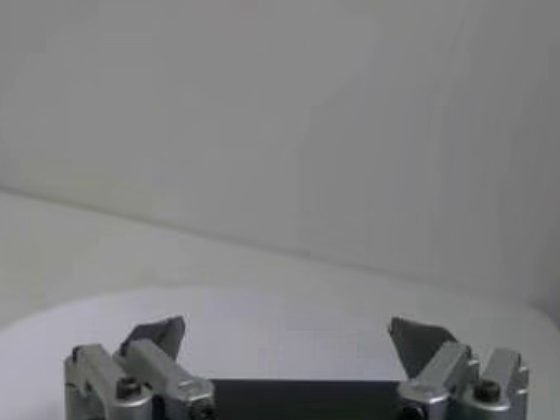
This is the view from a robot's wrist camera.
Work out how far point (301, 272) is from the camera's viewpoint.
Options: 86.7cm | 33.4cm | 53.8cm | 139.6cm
53.8cm
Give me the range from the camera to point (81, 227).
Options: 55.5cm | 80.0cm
55.5cm
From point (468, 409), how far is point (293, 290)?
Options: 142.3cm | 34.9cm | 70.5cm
34.9cm
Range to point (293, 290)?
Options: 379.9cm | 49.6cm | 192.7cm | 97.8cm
49.6cm
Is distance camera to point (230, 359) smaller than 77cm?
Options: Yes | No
Yes
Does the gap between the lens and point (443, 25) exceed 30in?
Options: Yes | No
No
